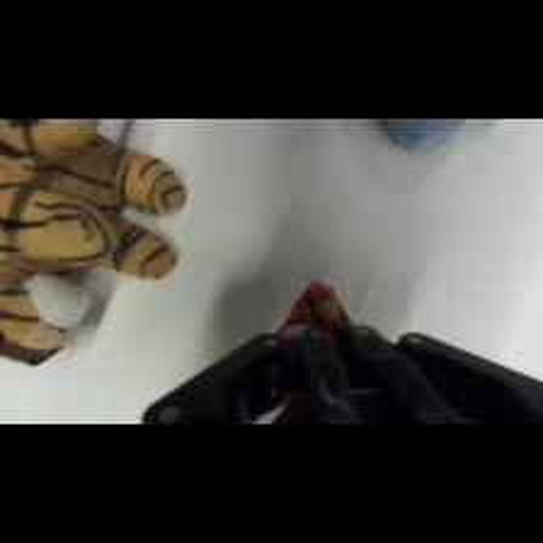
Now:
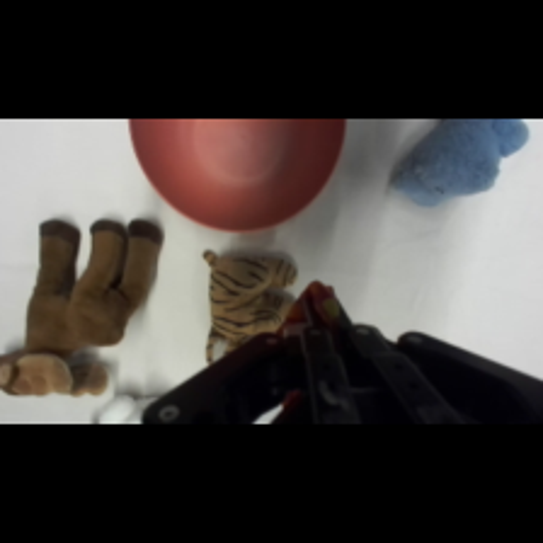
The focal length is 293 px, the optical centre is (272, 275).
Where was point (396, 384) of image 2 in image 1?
on the gripper
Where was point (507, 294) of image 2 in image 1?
[495, 311]
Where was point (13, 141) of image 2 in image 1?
out of view
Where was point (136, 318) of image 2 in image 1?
out of view
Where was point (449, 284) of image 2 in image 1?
[420, 277]
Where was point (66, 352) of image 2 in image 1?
out of view
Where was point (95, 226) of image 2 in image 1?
out of view
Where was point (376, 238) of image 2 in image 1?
[326, 176]
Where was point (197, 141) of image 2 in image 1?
out of view
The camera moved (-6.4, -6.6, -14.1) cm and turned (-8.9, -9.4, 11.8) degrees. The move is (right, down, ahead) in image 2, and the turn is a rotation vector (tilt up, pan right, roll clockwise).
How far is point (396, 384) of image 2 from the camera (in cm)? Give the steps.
Match in image 1: it moves with the camera, so can't triangulate
Depth by eye ≈ 8.2 cm
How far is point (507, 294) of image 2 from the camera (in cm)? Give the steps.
Match in image 1: (495, 311)
Lens distortion: small
With the camera's turn undone = (495, 311) rotated by (8.9, 9.4, -11.8) degrees = (582, 208)
Disparity in y = 208 - 294 = -86 px
Pixels from centre = 208 - 275 = -67 px
Depth = (focal length * move down - pixels from centre * move ahead) / disparity = (293 * (-6.6) - (-67) * (-14.1)) / (-86) = (-1933.8 - 944.7) / (-86) = -2878.5 / (-86) = 33.5 cm
